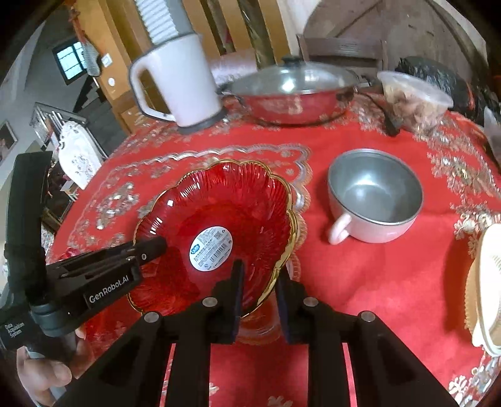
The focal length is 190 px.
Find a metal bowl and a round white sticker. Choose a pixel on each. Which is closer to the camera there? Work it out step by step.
Metal bowl: at (375, 195), depth ≈ 18.9 cm
Round white sticker: at (211, 244), depth ≈ 16.2 cm
Comparison: 16.2 < 18.9
Closer: round white sticker
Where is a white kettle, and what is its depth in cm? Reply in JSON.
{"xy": [178, 81], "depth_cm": 31.9}
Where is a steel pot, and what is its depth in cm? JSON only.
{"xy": [291, 94], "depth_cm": 24.6}
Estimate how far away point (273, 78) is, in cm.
36.5
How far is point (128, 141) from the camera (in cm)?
58.1
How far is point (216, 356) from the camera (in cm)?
13.9
